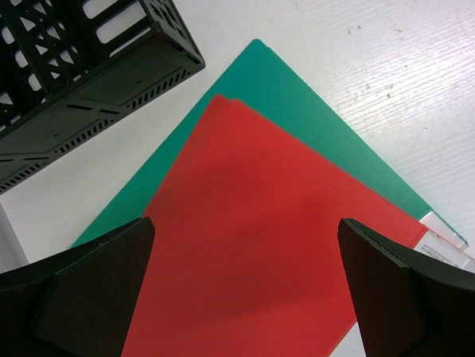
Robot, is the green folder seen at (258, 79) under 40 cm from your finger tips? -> Yes.
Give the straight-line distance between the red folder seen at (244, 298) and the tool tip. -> 14 cm.
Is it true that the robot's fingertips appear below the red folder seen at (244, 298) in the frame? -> No.
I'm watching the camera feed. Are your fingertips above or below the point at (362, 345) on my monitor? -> Above.
